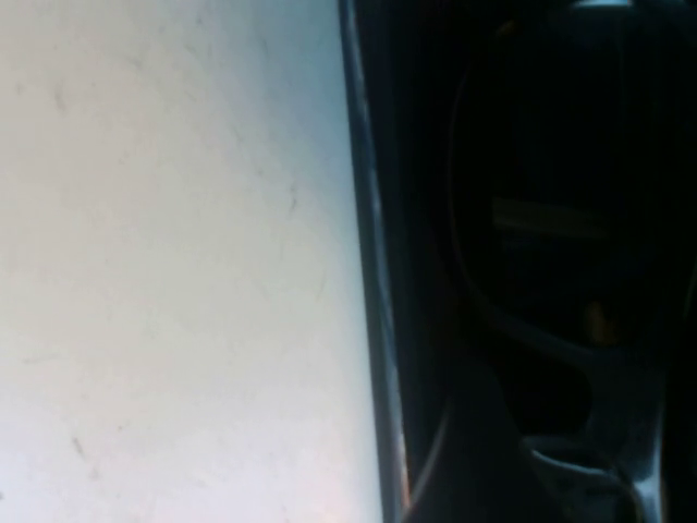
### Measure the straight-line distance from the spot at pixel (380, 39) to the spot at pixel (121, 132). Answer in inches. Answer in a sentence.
distance from the spot at pixel (380, 39) to the spot at pixel (121, 132) is roughly 2.1 inches

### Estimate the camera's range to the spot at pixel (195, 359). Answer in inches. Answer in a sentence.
In this image, the depth of the spot at pixel (195, 359) is roughly 5.6 inches.

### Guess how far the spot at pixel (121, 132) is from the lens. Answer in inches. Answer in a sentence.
From where the picture was taken, the spot at pixel (121, 132) is about 5.1 inches away.

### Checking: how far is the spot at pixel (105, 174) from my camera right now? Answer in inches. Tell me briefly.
The depth of the spot at pixel (105, 174) is 5.2 inches.

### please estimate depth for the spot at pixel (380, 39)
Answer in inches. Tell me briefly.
The spot at pixel (380, 39) sits 4.7 inches from the camera.

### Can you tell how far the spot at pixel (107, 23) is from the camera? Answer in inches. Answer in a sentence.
The camera sees the spot at pixel (107, 23) at a depth of 4.8 inches.

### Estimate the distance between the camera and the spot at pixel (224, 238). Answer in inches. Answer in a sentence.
In camera coordinates, the spot at pixel (224, 238) has a depth of 5.3 inches.

